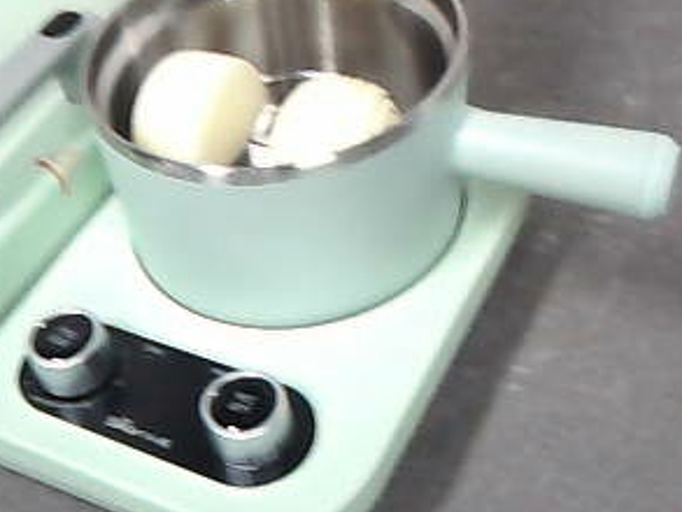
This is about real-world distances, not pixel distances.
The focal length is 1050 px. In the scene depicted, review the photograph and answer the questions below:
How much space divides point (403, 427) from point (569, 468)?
8.2 cm

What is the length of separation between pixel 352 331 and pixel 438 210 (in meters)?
0.060

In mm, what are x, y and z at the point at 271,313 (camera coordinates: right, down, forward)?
(-29, 23, 432)

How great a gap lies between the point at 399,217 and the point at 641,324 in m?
0.143

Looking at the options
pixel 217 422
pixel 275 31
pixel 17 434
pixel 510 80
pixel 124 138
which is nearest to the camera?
pixel 217 422

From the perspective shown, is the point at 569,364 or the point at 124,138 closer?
the point at 124,138

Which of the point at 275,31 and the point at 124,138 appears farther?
the point at 275,31

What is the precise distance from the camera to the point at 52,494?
45.3cm

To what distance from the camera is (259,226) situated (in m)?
0.398

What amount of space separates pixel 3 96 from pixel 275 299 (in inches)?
6.02

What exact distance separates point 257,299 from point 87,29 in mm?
157

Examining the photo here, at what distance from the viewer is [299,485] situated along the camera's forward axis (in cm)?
38.2

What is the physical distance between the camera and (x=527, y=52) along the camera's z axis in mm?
647

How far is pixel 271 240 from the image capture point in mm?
404

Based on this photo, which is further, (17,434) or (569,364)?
(569,364)

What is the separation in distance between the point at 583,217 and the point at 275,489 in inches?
9.50

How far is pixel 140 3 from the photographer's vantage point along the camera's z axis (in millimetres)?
453

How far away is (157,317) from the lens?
0.450 m

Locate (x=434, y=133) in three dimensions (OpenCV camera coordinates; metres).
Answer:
(0.034, -0.045, 0.403)

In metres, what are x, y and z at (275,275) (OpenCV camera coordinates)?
(-0.026, 0.008, 0.416)

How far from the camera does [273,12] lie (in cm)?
47.2

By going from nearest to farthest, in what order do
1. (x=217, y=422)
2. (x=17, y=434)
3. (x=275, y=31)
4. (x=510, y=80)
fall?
1. (x=217, y=422)
2. (x=17, y=434)
3. (x=275, y=31)
4. (x=510, y=80)

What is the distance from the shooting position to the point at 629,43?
642mm
